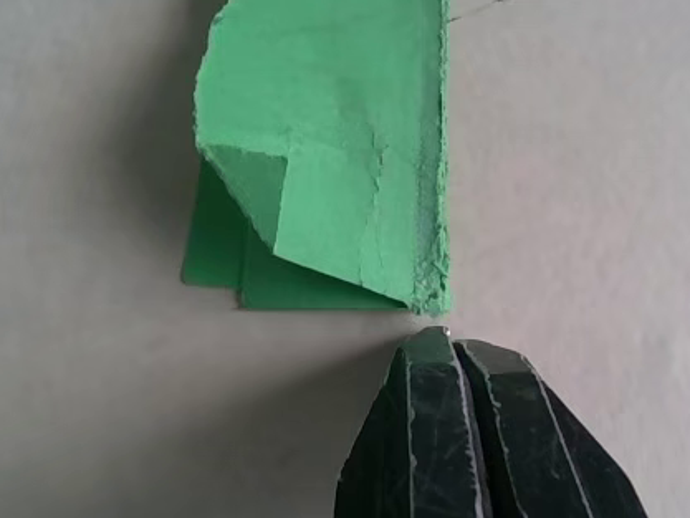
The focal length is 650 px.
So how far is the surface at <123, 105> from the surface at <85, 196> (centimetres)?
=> 1.7 centimetres
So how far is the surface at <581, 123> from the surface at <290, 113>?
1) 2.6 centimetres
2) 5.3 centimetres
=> 2) 5.3 centimetres
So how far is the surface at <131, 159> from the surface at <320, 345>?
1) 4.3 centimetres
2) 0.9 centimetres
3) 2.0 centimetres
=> 1) 4.3 centimetres
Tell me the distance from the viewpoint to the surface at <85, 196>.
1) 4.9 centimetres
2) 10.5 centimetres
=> 2) 10.5 centimetres
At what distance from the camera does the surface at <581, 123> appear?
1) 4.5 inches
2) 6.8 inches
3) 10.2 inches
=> 1) 4.5 inches
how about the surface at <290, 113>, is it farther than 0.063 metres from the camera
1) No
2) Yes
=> 2) Yes
